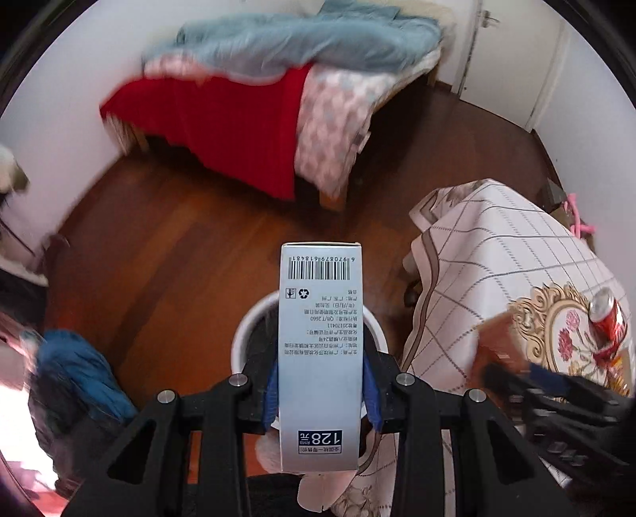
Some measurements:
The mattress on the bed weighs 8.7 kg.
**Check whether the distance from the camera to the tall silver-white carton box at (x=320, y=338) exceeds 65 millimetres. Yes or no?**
yes

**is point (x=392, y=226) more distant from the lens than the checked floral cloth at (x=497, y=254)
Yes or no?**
yes

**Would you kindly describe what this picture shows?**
A gripper holds a white printed box in a bedroom with a wooden floor, a bed with red and blue bedding, and a table covered by a checked cloth.

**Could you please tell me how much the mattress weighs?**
The mattress weighs 8.7 kg.

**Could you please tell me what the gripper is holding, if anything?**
The gripper is holding a tall white box with a barcode and printed text on it.

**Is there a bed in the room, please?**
Yes, there is.

